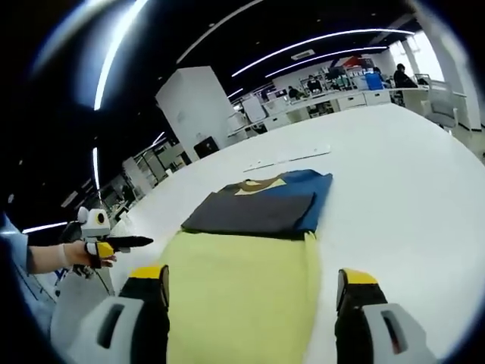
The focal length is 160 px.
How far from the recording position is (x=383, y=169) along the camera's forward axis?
0.714 ft

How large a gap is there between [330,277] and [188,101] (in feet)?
10.194

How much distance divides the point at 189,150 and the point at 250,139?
230.2 centimetres

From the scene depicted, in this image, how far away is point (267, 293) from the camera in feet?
0.503

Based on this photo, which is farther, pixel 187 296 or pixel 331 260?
pixel 187 296

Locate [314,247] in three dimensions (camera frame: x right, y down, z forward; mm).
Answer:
(76, 66, 174)

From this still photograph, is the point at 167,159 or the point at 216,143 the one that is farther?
the point at 167,159

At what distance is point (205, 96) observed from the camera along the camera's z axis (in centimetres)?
252.6

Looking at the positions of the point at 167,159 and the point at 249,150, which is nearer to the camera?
the point at 249,150

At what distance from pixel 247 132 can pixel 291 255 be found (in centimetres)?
275.9

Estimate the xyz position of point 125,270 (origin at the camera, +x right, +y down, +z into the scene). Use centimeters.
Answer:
(-37.6, 23.2, 32.7)

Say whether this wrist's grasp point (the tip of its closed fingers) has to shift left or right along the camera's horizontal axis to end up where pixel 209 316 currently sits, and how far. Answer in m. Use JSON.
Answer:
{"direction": "left", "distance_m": 0.062}

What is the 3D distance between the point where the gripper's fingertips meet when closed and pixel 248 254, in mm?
99

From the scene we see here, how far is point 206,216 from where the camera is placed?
1.183ft

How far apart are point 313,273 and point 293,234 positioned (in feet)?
0.232

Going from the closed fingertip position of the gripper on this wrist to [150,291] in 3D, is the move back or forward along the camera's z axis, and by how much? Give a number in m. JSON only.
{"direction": "back", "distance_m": 0.064}

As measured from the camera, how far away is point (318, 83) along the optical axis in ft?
12.605

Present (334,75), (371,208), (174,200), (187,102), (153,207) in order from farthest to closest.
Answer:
(334,75) → (187,102) → (153,207) → (174,200) → (371,208)

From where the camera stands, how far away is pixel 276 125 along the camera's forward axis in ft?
6.934

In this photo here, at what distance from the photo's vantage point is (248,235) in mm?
257

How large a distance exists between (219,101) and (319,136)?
288.4cm

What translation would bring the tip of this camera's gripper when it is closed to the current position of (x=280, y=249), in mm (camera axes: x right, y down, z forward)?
(29, 19, 74)

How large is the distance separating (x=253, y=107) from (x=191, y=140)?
138.7 centimetres

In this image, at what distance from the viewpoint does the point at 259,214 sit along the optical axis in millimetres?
280

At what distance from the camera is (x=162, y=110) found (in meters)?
2.707

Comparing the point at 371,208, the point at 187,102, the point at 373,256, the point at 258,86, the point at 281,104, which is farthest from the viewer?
the point at 258,86

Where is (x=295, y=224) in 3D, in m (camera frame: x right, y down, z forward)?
(0.062, 0.043, 0.215)
